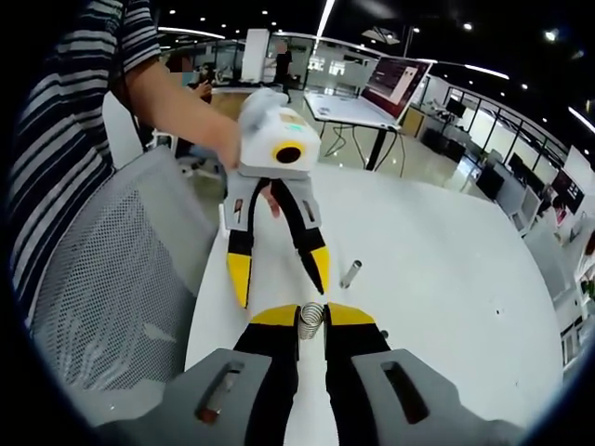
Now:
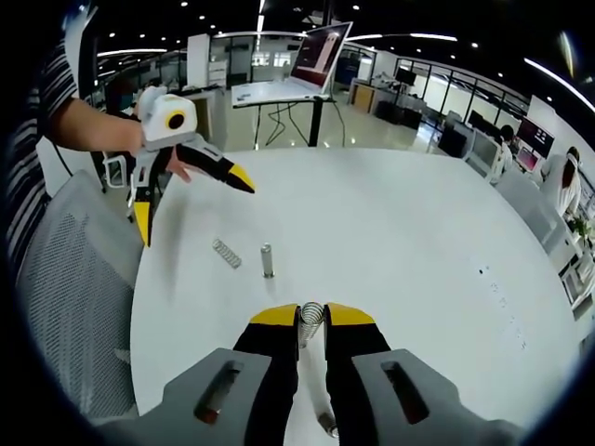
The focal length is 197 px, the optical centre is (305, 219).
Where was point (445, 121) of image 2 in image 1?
[487, 159]
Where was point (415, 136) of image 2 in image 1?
[455, 168]
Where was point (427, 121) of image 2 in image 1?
[469, 155]
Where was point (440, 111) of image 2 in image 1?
[483, 147]
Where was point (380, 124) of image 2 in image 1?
[425, 151]
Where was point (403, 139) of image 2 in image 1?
[444, 170]
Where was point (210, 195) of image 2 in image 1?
hidden
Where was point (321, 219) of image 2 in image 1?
[385, 245]
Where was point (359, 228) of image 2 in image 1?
[414, 258]
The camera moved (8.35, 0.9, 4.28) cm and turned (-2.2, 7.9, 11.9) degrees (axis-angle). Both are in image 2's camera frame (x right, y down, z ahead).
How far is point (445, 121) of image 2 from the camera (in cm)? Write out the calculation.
In image 1: (487, 159)
Lens distortion: too large to triangulate
Depth by eye ~ 337.5 cm
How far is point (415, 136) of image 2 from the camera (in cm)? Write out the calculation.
In image 1: (455, 168)
Lens distortion: too large to triangulate
Depth by eye ~ 364.4 cm
